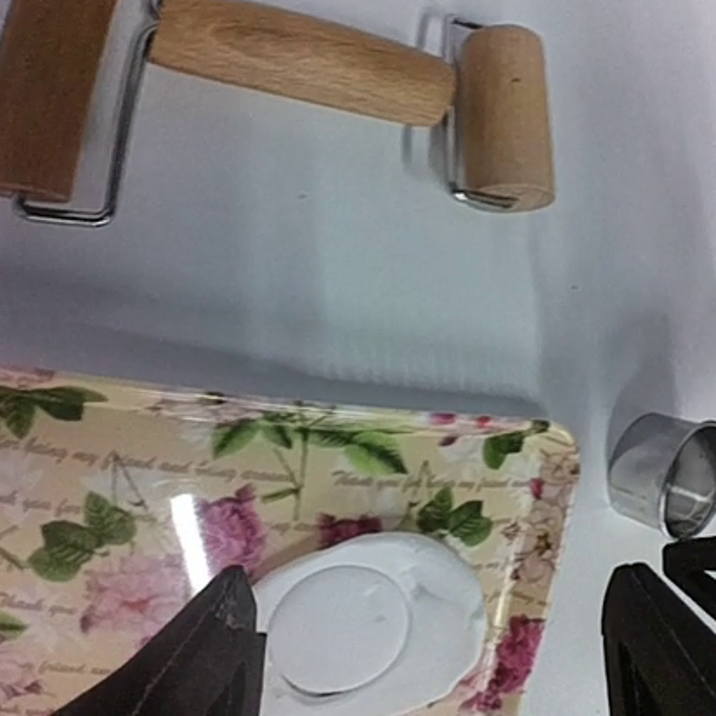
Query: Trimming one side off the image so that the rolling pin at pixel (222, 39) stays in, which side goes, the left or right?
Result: right
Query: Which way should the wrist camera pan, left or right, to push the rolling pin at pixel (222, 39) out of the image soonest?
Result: right
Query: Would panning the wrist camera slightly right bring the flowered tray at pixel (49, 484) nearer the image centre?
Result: no
